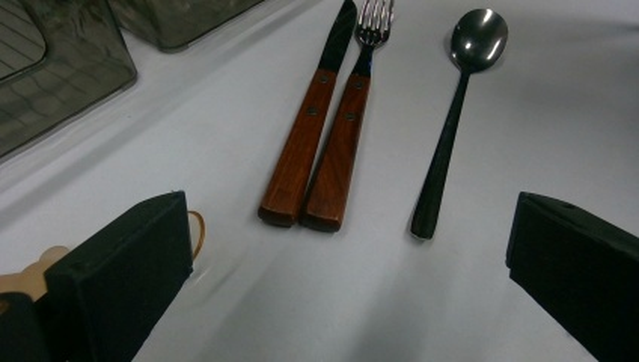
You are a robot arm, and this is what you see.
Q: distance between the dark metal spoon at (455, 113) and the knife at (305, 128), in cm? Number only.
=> 8.9
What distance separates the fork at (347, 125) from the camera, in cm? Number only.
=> 16.1
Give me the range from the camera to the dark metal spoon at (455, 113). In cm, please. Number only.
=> 18.3
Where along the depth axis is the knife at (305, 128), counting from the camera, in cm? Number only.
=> 15.4
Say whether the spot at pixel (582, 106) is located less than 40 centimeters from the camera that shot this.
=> yes
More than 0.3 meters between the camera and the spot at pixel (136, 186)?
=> no
